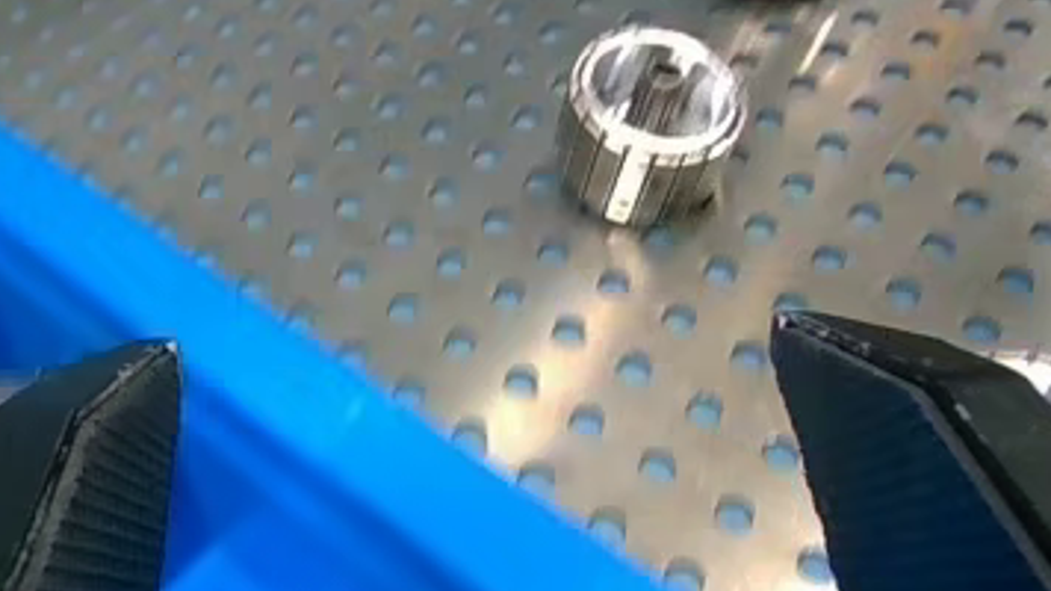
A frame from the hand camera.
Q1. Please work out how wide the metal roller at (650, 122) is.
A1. roughly 0.038m

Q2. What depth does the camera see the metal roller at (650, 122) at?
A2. 0.271m or so.

